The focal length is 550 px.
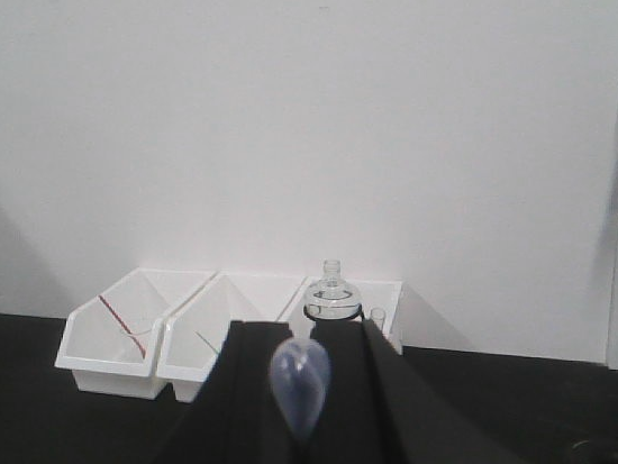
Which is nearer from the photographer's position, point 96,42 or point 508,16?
point 508,16

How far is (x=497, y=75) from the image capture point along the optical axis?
740 millimetres

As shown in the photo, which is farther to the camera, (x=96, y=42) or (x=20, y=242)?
(x=20, y=242)

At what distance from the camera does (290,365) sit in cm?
9.5

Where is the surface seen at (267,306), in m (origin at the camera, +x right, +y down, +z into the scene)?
(-0.068, 0.123, 0.928)

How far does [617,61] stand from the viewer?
0.697 metres

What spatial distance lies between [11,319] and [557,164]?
0.995 metres

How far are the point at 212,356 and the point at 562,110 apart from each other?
60.5 cm

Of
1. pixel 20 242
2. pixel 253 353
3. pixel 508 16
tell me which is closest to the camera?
pixel 253 353

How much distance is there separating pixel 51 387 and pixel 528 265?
72.7 centimetres

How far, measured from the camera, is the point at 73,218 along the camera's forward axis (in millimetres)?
994

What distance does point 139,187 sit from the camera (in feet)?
3.075

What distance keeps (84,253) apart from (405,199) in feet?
1.929

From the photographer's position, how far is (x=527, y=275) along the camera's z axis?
0.806 metres

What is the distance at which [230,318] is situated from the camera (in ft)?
3.055

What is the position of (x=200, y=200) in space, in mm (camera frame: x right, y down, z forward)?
(-179, -52, 915)

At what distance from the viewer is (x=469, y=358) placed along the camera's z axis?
0.844 meters

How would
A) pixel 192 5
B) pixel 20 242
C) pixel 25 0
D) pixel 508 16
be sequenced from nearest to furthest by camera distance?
pixel 508 16
pixel 192 5
pixel 25 0
pixel 20 242

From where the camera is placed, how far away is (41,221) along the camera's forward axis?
1016 millimetres

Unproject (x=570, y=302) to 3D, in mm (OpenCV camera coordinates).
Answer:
(369, 100, 800)

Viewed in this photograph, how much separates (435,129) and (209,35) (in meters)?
0.363

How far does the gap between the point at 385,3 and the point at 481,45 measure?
139 mm

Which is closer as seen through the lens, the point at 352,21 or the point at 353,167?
the point at 352,21
